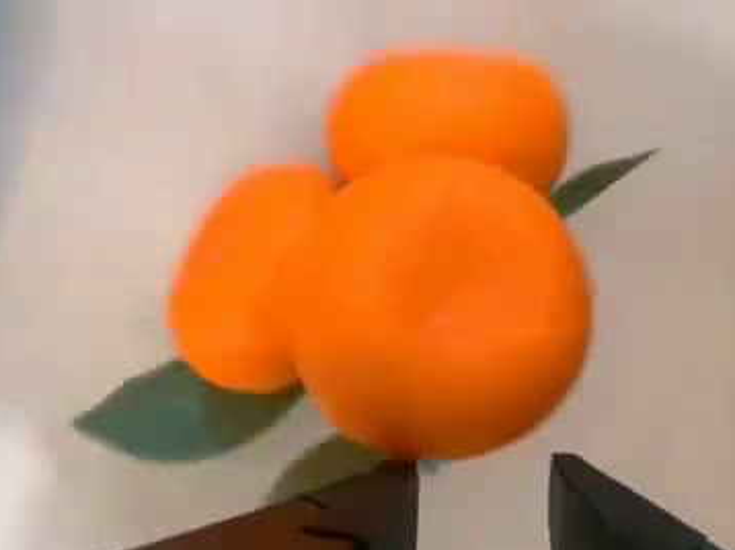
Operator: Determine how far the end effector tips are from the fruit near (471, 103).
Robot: 65 mm
